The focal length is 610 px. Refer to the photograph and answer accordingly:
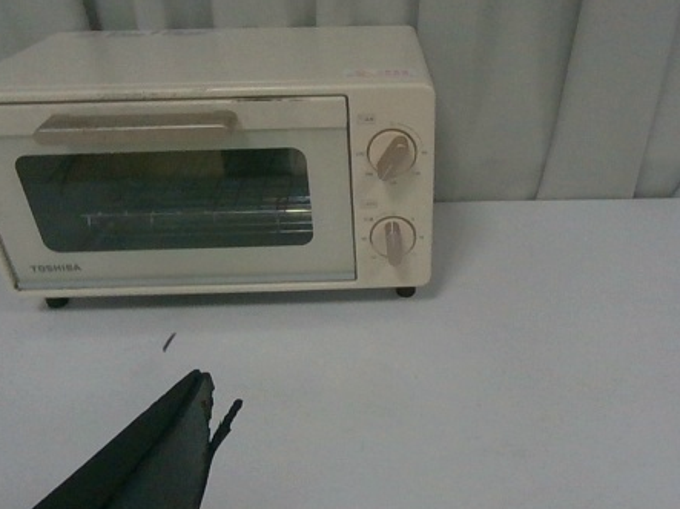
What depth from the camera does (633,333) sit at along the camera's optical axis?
0.501 m

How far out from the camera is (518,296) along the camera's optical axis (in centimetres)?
55.5

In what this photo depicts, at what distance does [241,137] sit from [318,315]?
0.574ft

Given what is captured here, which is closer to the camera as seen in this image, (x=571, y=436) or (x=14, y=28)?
(x=571, y=436)

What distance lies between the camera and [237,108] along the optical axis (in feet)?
1.405

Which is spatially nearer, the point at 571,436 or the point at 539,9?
the point at 571,436

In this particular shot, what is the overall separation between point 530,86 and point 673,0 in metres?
0.151

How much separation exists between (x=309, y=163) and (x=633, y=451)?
1.001ft

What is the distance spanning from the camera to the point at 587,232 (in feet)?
2.148

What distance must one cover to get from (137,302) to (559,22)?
47.9cm

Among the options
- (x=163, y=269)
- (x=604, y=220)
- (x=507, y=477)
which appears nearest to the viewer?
(x=507, y=477)

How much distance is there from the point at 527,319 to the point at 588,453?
0.145 meters

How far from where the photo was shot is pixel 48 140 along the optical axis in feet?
1.447

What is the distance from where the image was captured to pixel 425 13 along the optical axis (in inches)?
22.21

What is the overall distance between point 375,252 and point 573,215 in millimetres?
308

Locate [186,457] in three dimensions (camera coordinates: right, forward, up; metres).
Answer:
(-0.022, 0.091, -0.030)

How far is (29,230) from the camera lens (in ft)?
1.655

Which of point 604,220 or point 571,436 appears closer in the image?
point 571,436

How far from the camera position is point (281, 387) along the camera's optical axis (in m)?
0.471

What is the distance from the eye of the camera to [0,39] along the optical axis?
0.593 metres

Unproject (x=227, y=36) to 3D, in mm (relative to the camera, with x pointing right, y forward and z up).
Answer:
(-102, 560, 200)

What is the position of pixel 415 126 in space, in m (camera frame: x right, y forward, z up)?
(0.055, 0.441, 0.094)

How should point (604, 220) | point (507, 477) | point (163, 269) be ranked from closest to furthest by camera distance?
point (507, 477), point (163, 269), point (604, 220)
